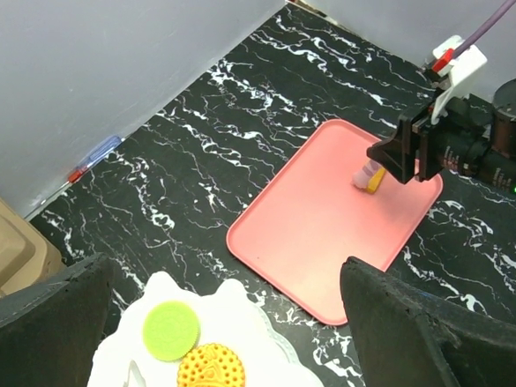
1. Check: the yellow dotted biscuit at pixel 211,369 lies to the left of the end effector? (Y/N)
Y.
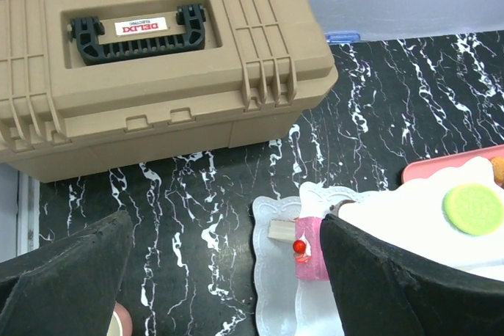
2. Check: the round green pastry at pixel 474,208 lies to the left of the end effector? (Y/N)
N.
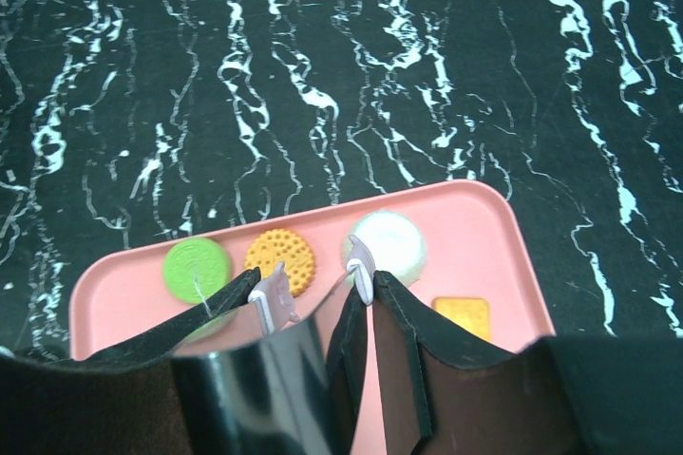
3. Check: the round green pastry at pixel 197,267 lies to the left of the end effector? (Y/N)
Y.
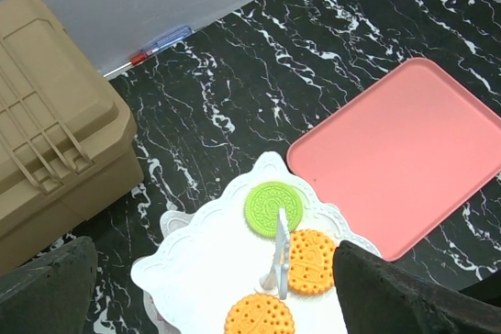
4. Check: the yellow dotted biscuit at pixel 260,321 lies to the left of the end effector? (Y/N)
N.
